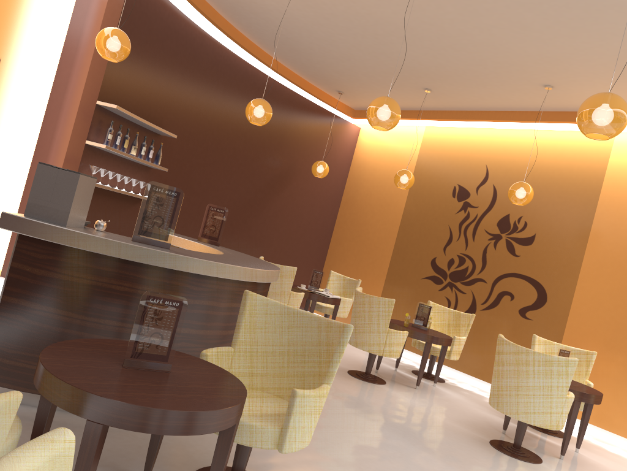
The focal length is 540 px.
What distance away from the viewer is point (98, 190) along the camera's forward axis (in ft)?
20.6

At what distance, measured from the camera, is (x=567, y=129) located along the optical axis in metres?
7.69

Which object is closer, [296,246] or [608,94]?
[608,94]

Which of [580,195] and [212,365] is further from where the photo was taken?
[580,195]

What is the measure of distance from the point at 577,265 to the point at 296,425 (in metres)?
5.89

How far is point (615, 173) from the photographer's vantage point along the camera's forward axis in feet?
23.6

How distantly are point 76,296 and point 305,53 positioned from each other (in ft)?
18.4

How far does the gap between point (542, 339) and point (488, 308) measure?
4.68ft

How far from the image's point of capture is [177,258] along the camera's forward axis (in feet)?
11.4

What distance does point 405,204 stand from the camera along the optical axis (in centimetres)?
947

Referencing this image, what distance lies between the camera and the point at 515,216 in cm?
803

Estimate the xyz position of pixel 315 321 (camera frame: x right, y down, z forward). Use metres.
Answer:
(0.01, 0.51, 3.22)

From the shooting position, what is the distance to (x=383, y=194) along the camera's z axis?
987 cm

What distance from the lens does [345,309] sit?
8.79 m

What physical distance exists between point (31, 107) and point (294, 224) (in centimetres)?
487

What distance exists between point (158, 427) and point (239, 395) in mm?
455

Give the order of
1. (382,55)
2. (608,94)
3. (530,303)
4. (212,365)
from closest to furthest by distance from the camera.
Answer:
1. (212,365)
2. (608,94)
3. (382,55)
4. (530,303)

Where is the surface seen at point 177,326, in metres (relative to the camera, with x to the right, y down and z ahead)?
(-0.60, 0.40, 2.40)

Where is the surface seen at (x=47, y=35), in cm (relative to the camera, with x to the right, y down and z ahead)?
(-293, -219, 598)

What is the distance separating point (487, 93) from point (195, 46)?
4033mm

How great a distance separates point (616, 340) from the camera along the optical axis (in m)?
6.79

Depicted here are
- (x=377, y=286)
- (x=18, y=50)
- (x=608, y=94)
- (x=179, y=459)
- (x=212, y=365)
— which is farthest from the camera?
(x=377, y=286)

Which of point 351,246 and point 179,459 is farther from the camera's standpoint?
point 351,246
